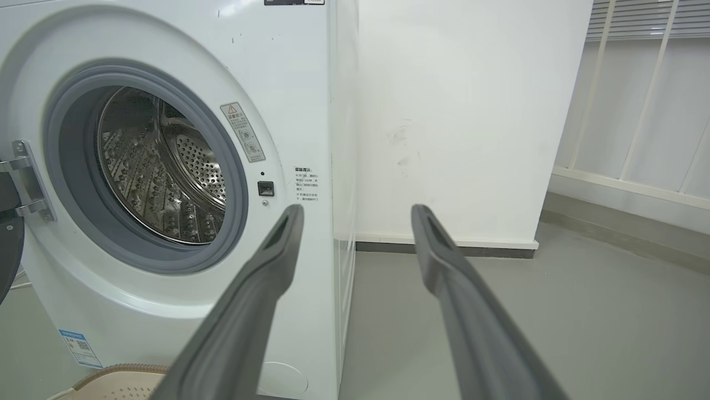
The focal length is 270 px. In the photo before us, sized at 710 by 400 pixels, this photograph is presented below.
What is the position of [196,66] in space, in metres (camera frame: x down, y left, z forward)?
(-0.161, 0.197, 0.338)

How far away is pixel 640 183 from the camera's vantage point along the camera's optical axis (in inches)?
48.28

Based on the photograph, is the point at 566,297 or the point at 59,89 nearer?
the point at 59,89

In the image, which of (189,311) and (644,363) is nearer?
(189,311)

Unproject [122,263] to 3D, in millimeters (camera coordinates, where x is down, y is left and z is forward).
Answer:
(121, 415, 478)

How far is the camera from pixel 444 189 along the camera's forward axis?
3.252 ft

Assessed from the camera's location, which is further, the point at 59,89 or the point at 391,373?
the point at 391,373

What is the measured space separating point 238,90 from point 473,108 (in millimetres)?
781

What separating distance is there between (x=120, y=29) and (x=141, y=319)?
1.579ft

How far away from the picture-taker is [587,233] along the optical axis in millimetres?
1216

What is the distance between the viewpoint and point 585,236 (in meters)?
1.20

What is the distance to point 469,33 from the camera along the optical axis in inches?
32.00

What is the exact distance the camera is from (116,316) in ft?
1.65

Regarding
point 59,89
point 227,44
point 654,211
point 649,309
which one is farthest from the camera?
point 654,211

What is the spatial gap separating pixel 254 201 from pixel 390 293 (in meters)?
0.63

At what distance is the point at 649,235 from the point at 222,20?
164.9cm

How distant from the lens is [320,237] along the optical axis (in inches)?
15.57

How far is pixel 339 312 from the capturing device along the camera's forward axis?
50.3cm

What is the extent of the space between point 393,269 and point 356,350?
36.4 cm

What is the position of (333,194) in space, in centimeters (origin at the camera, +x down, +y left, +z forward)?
(-0.2, 2.8, 37.6)

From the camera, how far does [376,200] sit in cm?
103.5

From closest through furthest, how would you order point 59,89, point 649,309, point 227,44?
point 227,44
point 59,89
point 649,309

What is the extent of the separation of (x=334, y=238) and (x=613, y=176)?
1.56m
